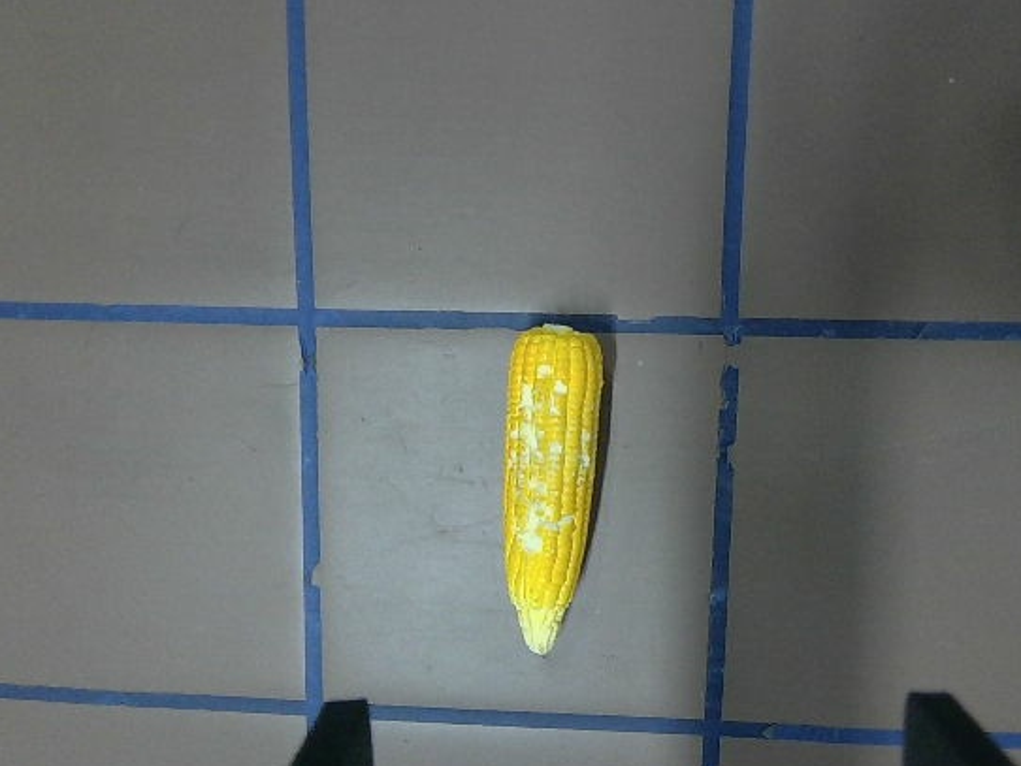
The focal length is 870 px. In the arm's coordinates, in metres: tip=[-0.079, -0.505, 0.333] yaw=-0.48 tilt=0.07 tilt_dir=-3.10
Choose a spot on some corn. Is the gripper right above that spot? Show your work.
Corn: pixel (554, 377)
Going straight down, the gripper lands at: (622, 419)
Gap right in the picture: about -0.035 m
Gap up in the picture: about 0.030 m
Picture right, in the arm's axes = (cos(yaw), sin(yaw)) = (cos(-0.48), sin(-0.48)) = (0.887, -0.462)
Picture up, in the arm's axes = (-sin(yaw), cos(yaw)) = (0.462, 0.887)
Move = gap right * picture right + gap up * picture up = -0.035 * (0.887, -0.462) + 0.030 * (0.462, 0.887) = (-0.017, 0.043) m
New position = tip + move = (-0.079, -0.505) + (-0.017, 0.043) = (-0.096, -0.462) m
Distance to move = sqrt((-0.017)^2 + 0.043^2) = 0.046 m
Lined up (within 0.02 m)? 0.046 >= 0.02, so no
